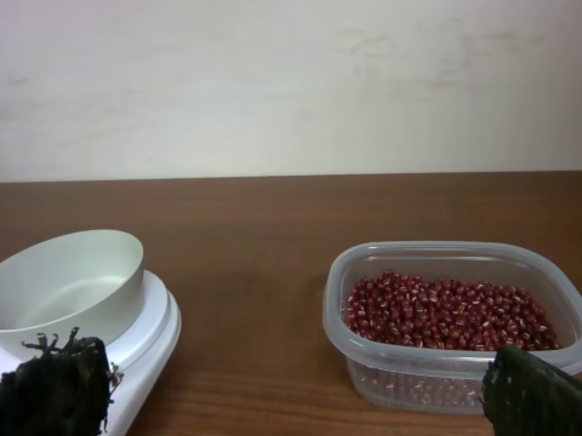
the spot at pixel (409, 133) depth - 579 mm
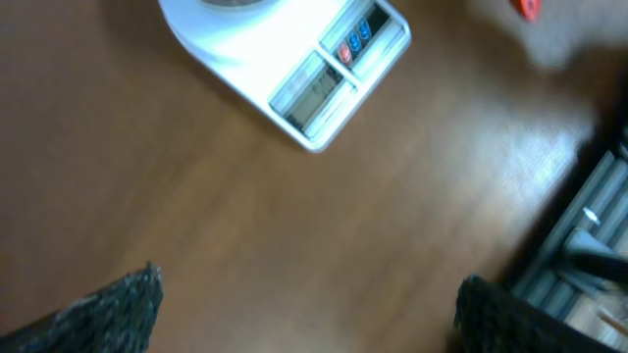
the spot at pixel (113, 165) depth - 308 mm
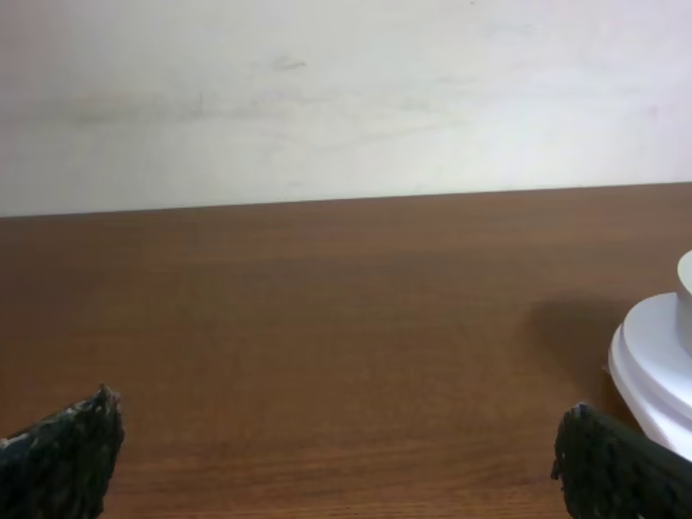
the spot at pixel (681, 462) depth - 69 mm
